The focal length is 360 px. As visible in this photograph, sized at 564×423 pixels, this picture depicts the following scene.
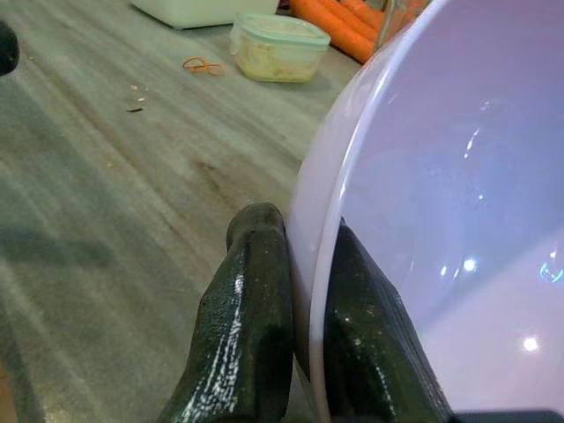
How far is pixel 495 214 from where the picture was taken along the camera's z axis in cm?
14.4

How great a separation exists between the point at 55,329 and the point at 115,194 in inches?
3.20

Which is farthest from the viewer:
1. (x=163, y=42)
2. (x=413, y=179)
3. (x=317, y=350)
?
(x=163, y=42)

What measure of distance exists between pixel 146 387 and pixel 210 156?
0.152 metres

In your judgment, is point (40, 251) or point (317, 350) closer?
point (317, 350)

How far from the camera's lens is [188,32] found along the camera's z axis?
0.419 m

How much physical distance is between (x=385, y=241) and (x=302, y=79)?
25.0cm

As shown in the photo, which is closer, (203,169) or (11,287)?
(11,287)

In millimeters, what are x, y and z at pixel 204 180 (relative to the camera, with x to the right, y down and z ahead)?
(-48, -16, 223)

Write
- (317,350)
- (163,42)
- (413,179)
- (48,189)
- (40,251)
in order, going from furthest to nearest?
1. (163,42)
2. (48,189)
3. (40,251)
4. (413,179)
5. (317,350)

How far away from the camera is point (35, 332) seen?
0.135 meters

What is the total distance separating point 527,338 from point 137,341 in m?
0.159

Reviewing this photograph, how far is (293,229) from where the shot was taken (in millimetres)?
75

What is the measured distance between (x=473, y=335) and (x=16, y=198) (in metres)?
0.224

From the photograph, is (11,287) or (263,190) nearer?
(11,287)

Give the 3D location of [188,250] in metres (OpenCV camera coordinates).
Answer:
(-0.047, 0.022, 0.179)

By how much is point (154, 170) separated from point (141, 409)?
13.7 centimetres

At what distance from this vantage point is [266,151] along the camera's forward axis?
26.5 centimetres

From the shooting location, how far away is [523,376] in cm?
14.2

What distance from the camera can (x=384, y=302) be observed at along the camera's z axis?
6.0 cm

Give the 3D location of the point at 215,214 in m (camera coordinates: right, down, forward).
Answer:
(-0.037, 0.005, 0.202)

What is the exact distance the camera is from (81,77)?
0.938 ft

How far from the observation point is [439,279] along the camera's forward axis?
14.2cm
